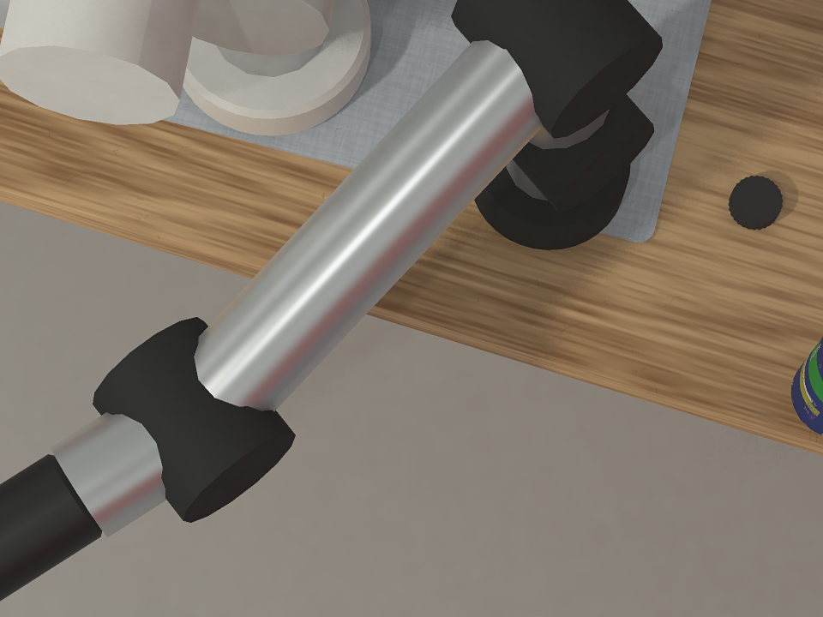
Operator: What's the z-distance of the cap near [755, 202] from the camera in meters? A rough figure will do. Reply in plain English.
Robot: About 1.25 m.
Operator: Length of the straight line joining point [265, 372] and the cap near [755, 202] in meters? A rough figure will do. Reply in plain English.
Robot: I'd say 0.37 m.
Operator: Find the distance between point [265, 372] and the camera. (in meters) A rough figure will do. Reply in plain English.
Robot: 1.04 m or so.
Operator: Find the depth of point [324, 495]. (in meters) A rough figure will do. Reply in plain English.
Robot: Depth: 2.02 m.
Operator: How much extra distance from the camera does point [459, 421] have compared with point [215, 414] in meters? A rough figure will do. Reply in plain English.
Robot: Point [459, 421] is farther by 1.01 m.
